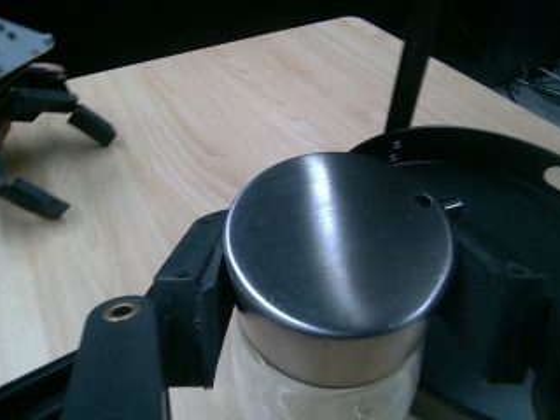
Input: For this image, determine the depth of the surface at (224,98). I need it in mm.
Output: 437 millimeters
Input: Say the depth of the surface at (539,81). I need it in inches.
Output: 63.6 inches
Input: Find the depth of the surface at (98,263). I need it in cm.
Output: 28.5 centimeters
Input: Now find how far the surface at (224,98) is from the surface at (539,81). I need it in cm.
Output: 174.5 centimeters
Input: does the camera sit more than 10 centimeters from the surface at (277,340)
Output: no
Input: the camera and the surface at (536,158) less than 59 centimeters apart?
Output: yes
